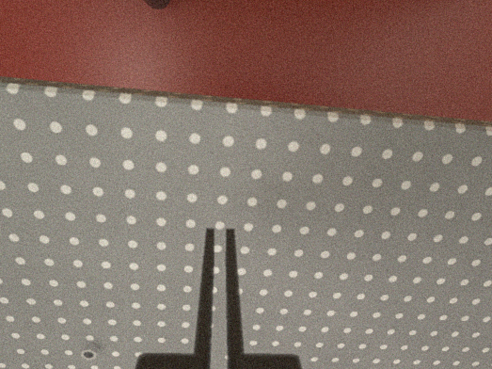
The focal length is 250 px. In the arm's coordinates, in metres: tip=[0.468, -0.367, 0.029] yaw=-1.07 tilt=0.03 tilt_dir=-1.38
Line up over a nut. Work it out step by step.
Nut: pixel (89, 351)
Where the gripper would land: (218, 200)
Offset right in the image ≈ -0.084 m
Offset up in the image ≈ -0.110 m
Image right, in the arm's axes = (cos(yaw), sin(yaw)) = (cos(-1.07), sin(-1.07)) = (0.480, -0.877)
Image up, in the arm's axes = (-sin(yaw), cos(yaw)) = (0.877, 0.480)
Move = offset right × image right + offset up × image up = -0.084 × (0.480, -0.877) + (-0.110) × (0.877, 0.480) = (-0.137, 0.021) m
Goal = tip + move = (0.468, -0.367) + (-0.137, 0.021) = (0.331, -0.346) m
Length of the move = √((-0.137)² + 0.021²) = 0.139 m
Lined up before the move (within 0.02 m)? 0.139 ≥ 0.02, so no
